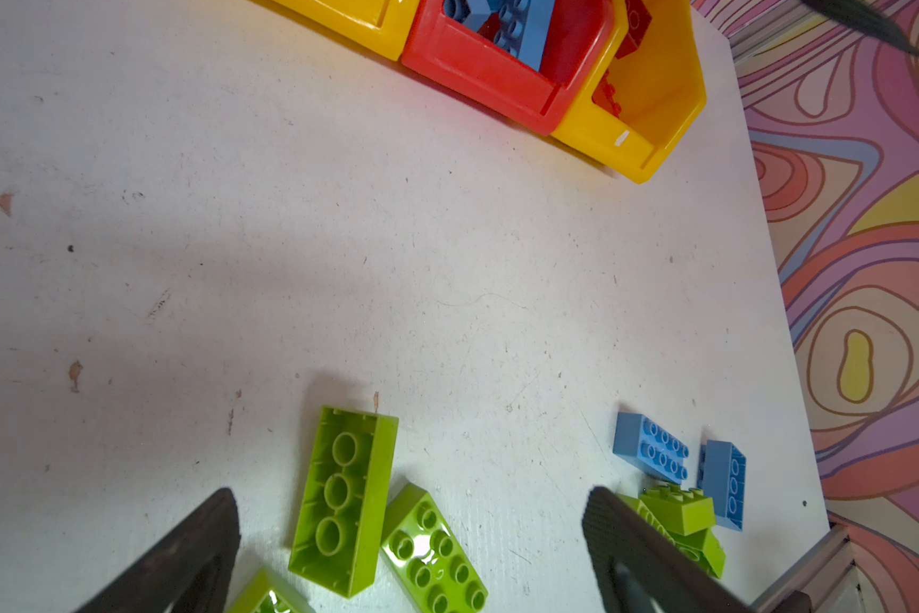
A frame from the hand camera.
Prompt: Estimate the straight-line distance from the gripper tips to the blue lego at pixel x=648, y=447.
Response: 25.0 cm.

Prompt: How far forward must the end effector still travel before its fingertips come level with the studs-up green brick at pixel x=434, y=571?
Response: 3.9 cm.

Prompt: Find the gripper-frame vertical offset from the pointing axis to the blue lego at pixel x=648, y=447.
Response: 11.8 cm down.

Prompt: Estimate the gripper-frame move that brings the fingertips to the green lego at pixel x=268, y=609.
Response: 5.4 cm left; 6.9 cm down; 1.3 cm forward.

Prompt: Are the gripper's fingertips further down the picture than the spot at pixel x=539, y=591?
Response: No.

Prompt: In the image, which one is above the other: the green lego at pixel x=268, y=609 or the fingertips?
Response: The fingertips.

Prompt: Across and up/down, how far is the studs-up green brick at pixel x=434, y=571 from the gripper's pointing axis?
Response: 1.2 cm right; 9.6 cm down.

